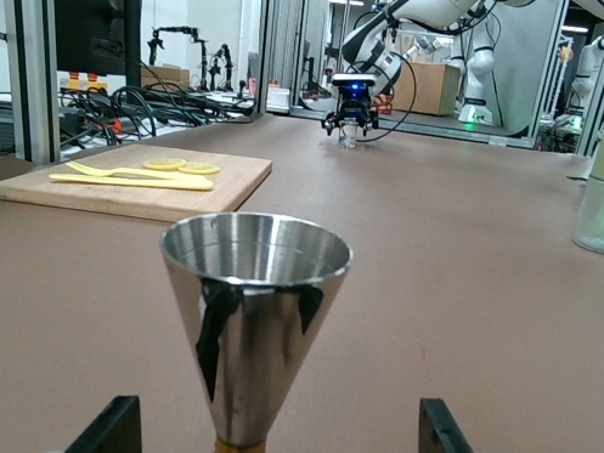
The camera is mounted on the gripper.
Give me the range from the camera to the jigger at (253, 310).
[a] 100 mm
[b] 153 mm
a

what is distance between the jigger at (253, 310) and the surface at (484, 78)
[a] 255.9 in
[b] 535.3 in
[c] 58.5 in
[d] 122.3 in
d

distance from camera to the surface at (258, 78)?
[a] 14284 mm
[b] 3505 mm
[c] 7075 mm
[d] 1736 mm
d

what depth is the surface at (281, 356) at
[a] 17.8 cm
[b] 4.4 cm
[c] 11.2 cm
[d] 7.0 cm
c

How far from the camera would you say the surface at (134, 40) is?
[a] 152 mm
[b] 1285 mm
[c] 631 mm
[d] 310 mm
b

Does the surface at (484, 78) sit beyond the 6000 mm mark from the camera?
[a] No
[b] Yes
a

